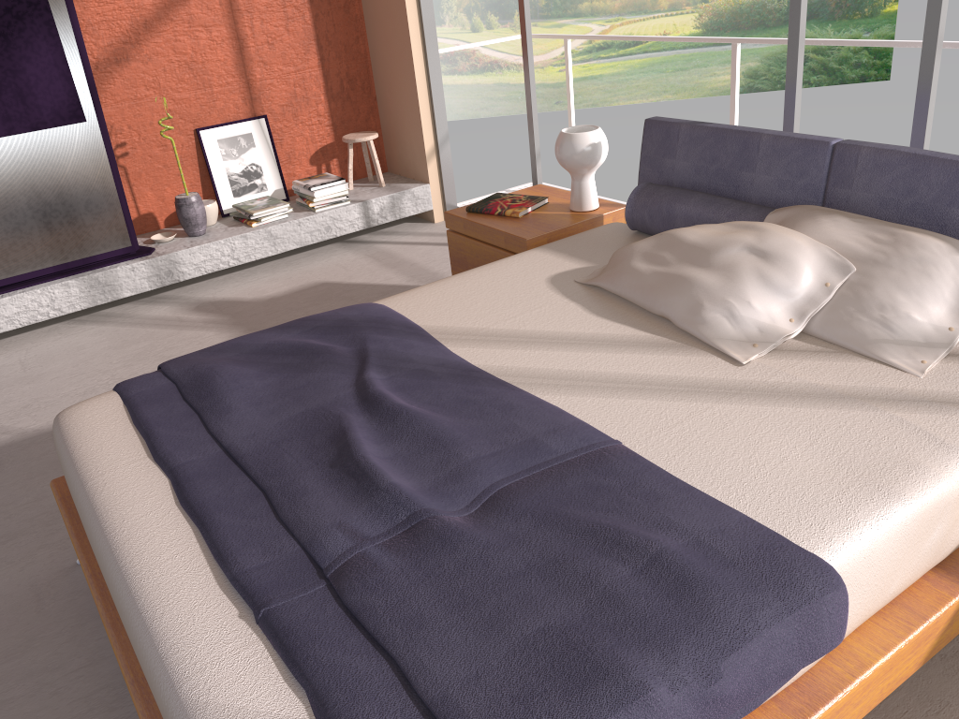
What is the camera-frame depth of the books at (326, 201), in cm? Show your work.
Edges: (297, 201), (349, 199)
Real size across the line of sight ≈ 32.8 cm
Size in the image = √((349 - 297)² + (201 - 199)²) = 52 px
Focal length ≈ 830 px
Distance = focal length · real size / size in the image = 830 · 32.8 / 52 = 523.5 cm
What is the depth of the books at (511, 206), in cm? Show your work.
Edges: (466, 210), (547, 197)
Real size across the line of sight ≈ 37.1 cm
Size in the image = √((547 - 466)² + (210 - 197)²) = 82 px
Distance = focal length · real size / size in the image = 830 · 37.1 / 82 = 375.5 cm
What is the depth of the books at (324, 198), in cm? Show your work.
Edges: (300, 197), (348, 194)
Real size across the line of sight ≈ 30.9 cm
Size in the image = √((348 - 300)² + (197 - 194)²) = 48 px
Distance = focal length · real size / size in the image = 830 · 30.9 / 48 = 534.3 cm
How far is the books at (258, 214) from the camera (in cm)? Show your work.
Edges: (233, 216), (290, 212)
Real size across the line of sight ≈ 35.0 cm
Size in the image = √((290 - 233)² + (216 - 212)²) = 57 px
Distance = focal length · real size / size in the image = 830 · 35.0 / 57 = 509.6 cm
